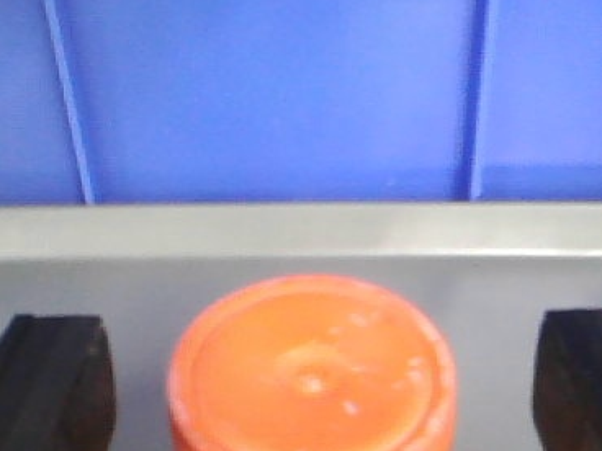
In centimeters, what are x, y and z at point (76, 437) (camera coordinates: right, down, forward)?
(-2.5, 2.4, 9.5)

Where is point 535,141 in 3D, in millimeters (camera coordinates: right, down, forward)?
(83, -30, 283)

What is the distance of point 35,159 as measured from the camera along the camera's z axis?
285 mm

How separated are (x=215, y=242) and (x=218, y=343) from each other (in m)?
0.156

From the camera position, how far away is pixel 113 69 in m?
0.266

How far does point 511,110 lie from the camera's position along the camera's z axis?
0.906 feet

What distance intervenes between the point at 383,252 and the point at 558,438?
186mm

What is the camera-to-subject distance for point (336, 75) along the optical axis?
0.883 ft

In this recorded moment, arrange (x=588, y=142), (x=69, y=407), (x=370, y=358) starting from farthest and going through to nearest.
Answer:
1. (x=588, y=142)
2. (x=370, y=358)
3. (x=69, y=407)

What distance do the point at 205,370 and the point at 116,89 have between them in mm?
163

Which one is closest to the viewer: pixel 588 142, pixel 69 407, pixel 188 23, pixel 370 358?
pixel 69 407

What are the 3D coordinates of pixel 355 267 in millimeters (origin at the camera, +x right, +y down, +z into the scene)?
(19, 14, 284)

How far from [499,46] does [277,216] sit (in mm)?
96

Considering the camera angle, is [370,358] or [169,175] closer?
[370,358]

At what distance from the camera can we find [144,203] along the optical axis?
0.292 m

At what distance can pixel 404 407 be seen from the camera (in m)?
0.123

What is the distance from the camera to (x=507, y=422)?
23.0 centimetres

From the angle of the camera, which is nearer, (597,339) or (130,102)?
(597,339)

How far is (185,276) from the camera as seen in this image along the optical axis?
280 mm

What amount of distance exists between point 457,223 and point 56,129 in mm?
143

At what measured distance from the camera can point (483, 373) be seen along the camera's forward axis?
24.4cm

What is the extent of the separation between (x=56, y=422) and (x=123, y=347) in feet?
0.555

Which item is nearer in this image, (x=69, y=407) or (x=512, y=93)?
(x=69, y=407)
